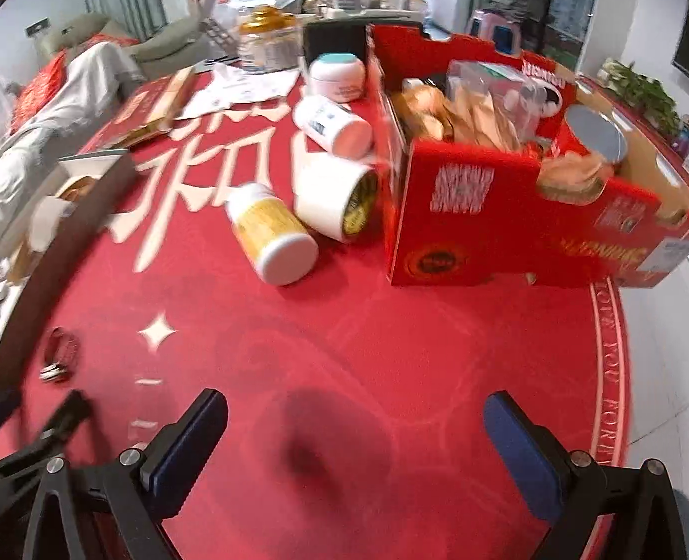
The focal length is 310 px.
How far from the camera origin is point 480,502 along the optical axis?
0.107 meters

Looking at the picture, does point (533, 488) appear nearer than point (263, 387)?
Yes

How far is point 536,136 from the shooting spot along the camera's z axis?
25.2 cm

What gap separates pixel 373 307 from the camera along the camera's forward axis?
16.7cm

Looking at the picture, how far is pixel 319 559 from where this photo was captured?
0.096 metres

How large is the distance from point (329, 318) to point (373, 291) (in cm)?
2.9

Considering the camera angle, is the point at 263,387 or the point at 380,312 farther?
the point at 380,312

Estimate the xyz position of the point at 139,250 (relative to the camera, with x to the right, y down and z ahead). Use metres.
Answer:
(-0.158, -0.026, 0.201)

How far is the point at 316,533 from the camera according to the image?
4.10 inches

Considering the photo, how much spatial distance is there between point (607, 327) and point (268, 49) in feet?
1.693

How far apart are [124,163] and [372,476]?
13.00 inches

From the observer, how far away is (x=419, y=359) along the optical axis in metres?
0.150

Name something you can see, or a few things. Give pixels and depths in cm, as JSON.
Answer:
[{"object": "white tub", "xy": [335, 200], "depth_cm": 15.6}, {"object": "blue-labelled bottle", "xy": [333, 126], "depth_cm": 21.3}, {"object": "teal-lidded jar", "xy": [337, 76], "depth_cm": 27.6}, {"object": "yellow-labelled bottle", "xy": [272, 234], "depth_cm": 15.3}, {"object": "red carton", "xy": [526, 230], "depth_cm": 12.7}]

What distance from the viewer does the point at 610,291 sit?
167 millimetres

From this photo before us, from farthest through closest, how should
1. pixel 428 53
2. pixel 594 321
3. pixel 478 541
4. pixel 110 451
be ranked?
pixel 428 53 > pixel 594 321 > pixel 110 451 > pixel 478 541

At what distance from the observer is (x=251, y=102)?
1.076 ft

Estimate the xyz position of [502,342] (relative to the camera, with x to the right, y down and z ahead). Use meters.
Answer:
(0.088, 0.033, 0.152)

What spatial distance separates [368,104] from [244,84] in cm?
19.9
